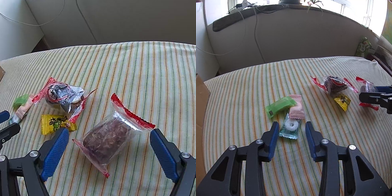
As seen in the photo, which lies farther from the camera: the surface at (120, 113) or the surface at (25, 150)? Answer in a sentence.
Between the surface at (120, 113) and the surface at (25, 150), the object deeper in the scene is the surface at (25, 150).
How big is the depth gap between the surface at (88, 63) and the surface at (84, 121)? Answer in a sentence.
The front-to-back separation from the surface at (84, 121) back to the surface at (88, 63) is 4.7 cm.
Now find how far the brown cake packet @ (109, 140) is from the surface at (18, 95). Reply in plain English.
Straight-line distance, the surface at (18, 95) to the brown cake packet @ (109, 140): 21.1 cm.
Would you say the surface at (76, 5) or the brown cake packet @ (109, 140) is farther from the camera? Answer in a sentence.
Depth comparison of the surface at (76, 5) and the brown cake packet @ (109, 140): the farther is the surface at (76, 5).
